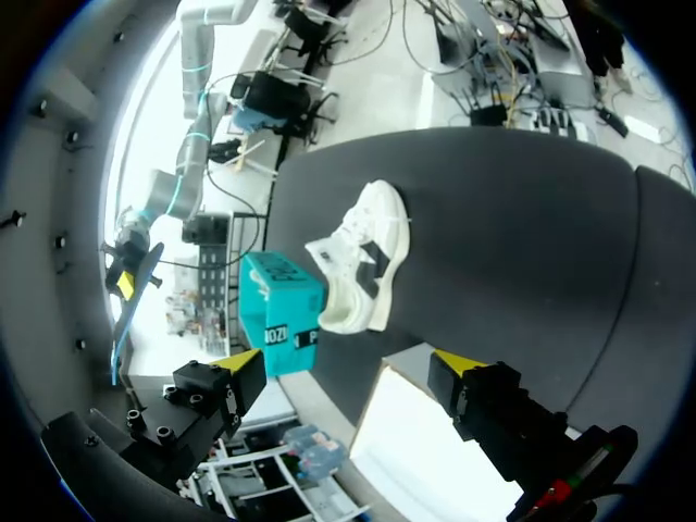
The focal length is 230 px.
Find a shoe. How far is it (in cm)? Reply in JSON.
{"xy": [361, 256], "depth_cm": 37.8}
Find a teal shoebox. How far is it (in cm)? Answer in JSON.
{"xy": [281, 298], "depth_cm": 54.5}
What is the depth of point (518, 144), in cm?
22.3
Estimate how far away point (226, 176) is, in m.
2.660
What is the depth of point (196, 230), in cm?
225.8
